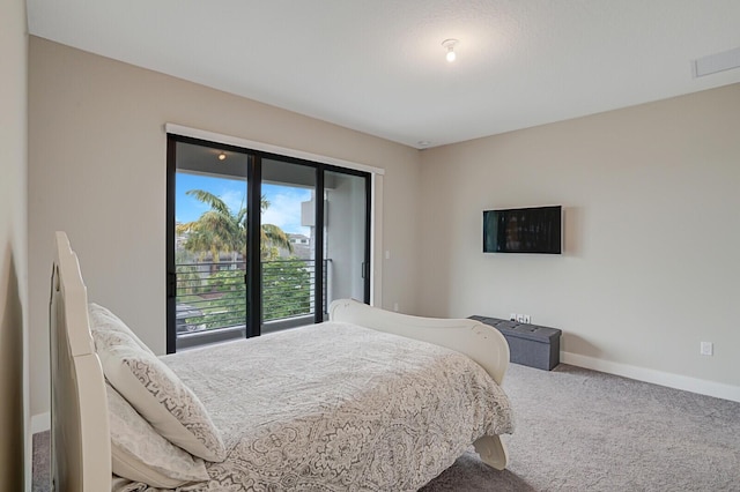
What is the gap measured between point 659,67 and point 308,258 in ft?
11.5

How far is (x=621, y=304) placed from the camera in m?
3.66

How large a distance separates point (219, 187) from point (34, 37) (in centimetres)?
152

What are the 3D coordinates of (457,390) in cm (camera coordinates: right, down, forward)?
(44, 73, 187)

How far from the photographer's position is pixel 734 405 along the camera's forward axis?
2.99 m

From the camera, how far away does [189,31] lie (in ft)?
7.72

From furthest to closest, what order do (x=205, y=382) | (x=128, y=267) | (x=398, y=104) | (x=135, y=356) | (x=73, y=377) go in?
(x=398, y=104) > (x=128, y=267) > (x=205, y=382) > (x=135, y=356) > (x=73, y=377)

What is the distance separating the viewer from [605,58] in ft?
8.63

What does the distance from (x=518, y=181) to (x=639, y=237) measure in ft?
4.43

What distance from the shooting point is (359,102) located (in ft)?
11.6

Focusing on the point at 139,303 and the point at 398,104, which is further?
the point at 398,104

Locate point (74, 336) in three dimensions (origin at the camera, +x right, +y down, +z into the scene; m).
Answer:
(-0.59, 0.18, 0.74)

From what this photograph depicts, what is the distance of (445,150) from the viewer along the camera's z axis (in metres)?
5.07

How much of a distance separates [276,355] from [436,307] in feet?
11.2

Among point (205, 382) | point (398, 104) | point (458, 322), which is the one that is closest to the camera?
point (205, 382)

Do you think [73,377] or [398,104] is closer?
[73,377]

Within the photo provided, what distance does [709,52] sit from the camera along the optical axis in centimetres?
255

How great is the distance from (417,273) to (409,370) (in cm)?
358

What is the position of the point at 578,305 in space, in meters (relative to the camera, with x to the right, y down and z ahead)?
(2.21, 0.63, 3.93)

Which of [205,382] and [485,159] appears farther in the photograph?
[485,159]

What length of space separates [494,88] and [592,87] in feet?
2.70

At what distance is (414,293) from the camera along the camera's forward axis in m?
5.31

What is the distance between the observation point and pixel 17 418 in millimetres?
1335
